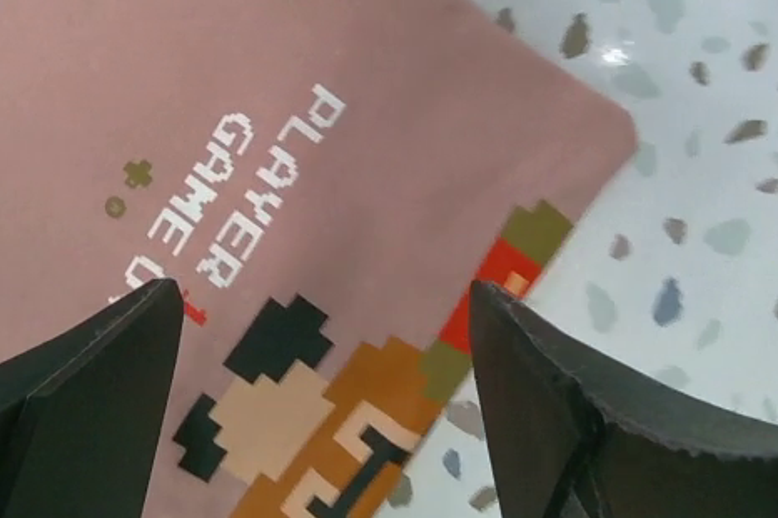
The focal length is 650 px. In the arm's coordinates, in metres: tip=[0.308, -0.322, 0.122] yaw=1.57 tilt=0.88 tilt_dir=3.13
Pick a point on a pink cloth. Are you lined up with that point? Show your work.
Pink cloth: at (216, 87)
Going straight down, the gripper lands at: (328, 264)
Gap right in the picture ≈ -0.042 m
Gap up in the picture ≈ 0.063 m
Picture right, in the arm's axes = (cos(yaw), sin(yaw)) = (cos(1.57), sin(1.57)) = (0.001, 1.000)
Picture up, in the arm's axes = (-sin(yaw), cos(yaw)) = (-1.000, 0.001)
Move = gap right · picture right + gap up · picture up = -0.042 · (0.001, 1.000) + 0.063 · (-1.000, 0.001) = (-0.063, -0.042) m
New position = tip + move = (0.308, -0.322) + (-0.063, -0.042) = (0.245, -0.364) m
Distance to move = √((-0.063)² + (-0.042)²) = 0.076 m
Lined up (within 0.02 m)? 0.076 ≥ 0.02, so no
